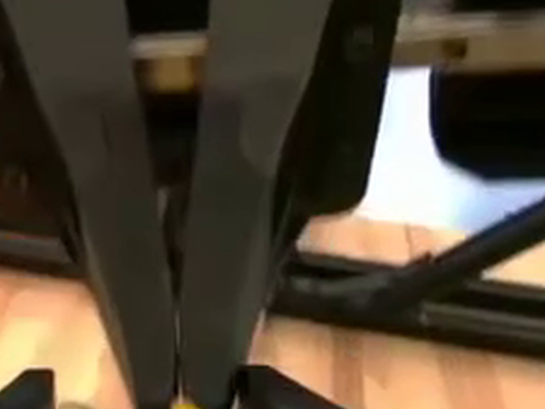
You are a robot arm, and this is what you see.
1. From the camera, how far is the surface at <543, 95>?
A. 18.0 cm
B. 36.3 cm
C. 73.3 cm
A
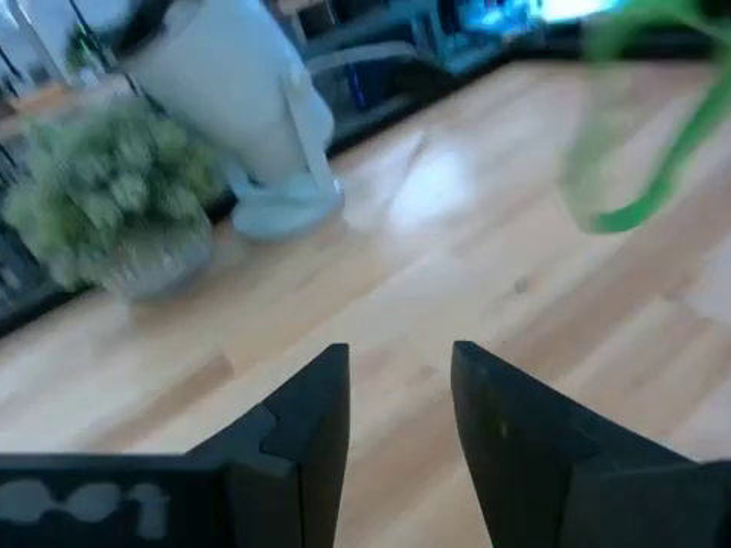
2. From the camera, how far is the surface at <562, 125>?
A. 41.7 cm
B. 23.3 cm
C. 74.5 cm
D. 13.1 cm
A
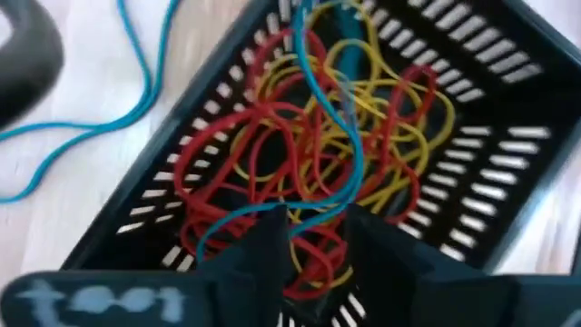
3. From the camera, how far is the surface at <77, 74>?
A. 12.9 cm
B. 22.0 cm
A
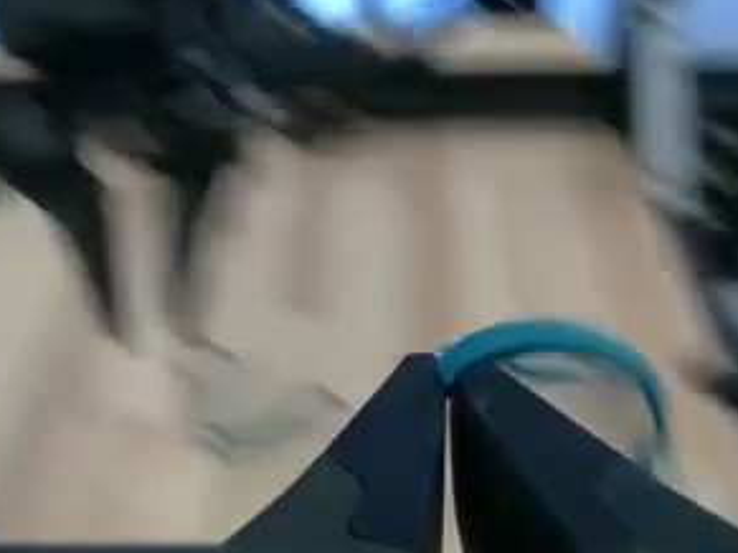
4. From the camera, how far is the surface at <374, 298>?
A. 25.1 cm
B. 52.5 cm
B
